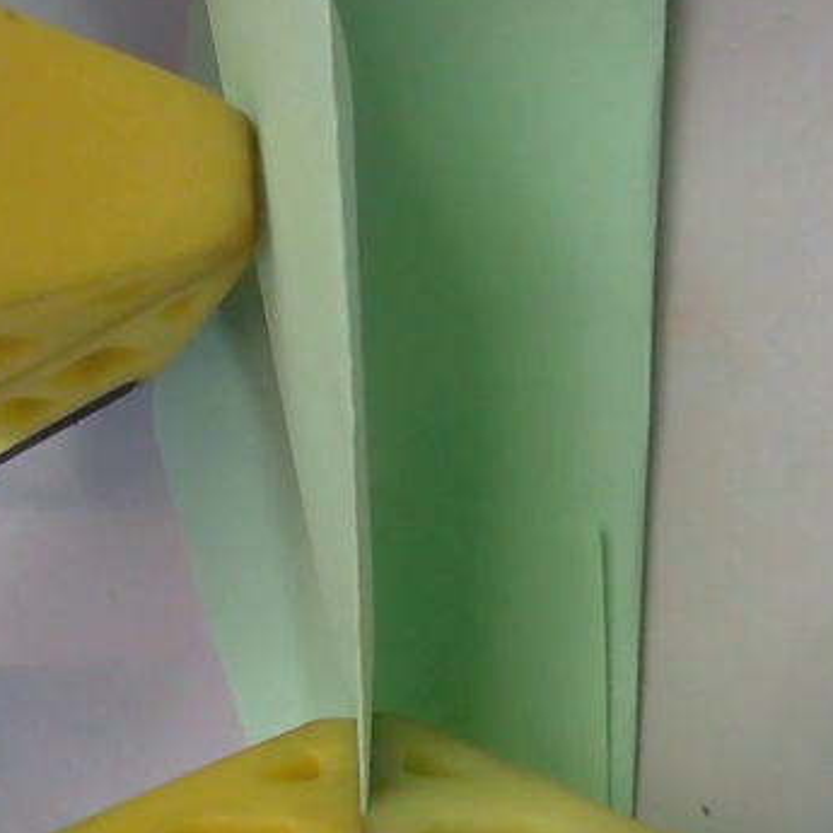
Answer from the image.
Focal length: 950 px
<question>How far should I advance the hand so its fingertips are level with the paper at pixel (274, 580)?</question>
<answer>0.035 meters</answer>
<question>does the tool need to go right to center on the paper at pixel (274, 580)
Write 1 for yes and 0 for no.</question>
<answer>0</answer>
